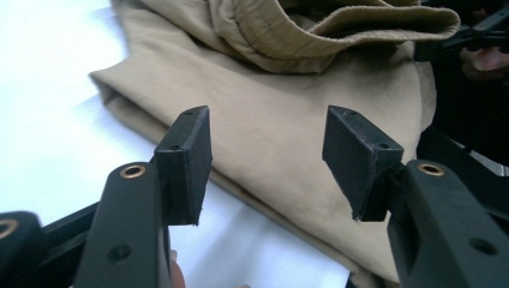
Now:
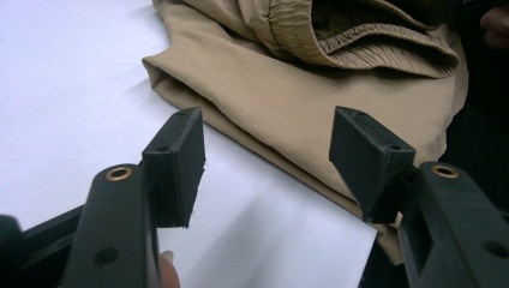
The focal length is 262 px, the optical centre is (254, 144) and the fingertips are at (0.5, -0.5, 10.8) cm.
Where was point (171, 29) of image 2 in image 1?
[129, 37]
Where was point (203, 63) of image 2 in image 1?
[163, 79]
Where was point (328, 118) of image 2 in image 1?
[299, 142]
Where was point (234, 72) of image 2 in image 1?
[198, 90]
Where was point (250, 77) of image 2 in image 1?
[216, 96]
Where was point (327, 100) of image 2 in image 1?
[299, 121]
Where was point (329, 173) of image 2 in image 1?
[298, 212]
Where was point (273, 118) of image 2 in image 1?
[240, 144]
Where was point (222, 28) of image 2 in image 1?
[189, 37]
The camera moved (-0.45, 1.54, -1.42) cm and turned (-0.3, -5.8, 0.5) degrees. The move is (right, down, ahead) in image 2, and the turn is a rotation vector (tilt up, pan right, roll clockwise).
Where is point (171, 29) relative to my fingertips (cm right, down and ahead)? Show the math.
Same point in image 1: (129, 37)
Lens distortion: small
With the camera's turn undone = (129, 37) rotated by (0.3, 5.8, -0.5) degrees = (159, 41)
Disparity in x = 159 − 171 = -12 px
Pixels from centre = 159 − 254 = -95 px
Depth = (focal length × move right − pixels from centre × move ahead) ÷ disparity = (262 × (-0.45) − (-95) × (-1.42)) ÷ (-12) = (-117.9 − 134.9) ÷ (-12) = -252.8 ÷ (-12) = 21.1 cm
Right of the camera ≈ -6.8 cm
Down from the camera ≈ -9.4 cm
From the fingertips = (right, down, depth) − fingertips = (-6.8, -9.4, 21.1) − (0.5, -0.5, 10.8) = (-7.3, -8.9, 10.3) cm
Between the fingers? no
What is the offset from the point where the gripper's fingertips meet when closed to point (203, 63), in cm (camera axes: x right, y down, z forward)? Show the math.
Same point in image 1: (163, 79)
Lens distortion: small
With the camera's turn undone = (163, 79) rotated by (0.3, 5.8, -0.5) degrees = (191, 80)
Disparity in y = 80 − 63 = 17 px
Pixels from centre = 80 − 144 = -64 px
Depth = (focal length × move down − pixels from centre × move ahead) ÷ disparity = (262 × 1.54 − (-64) × (-1.42)) ÷ 17 = (403.48 − 90.88) ÷ 17 = 312.6 ÷ 17 = 18.4 cm
Right of the camera = (x − centre x) × depth ÷ focal length = (203 − 254) × 18.4 ÷ 262 = -3.6 cm
Down from the camera = (y − centre y) × depth ÷ focal length = (63 − 144) × 18.4 ÷ 262 = -5.7 cm
From the fingertips = (right, down, depth) − fingertips = (-3.6, -5.7, 18.4) − (0.5, -0.5, 10.8) = (-4.1, -5.2, 7.6) cm
Between the fingers? no
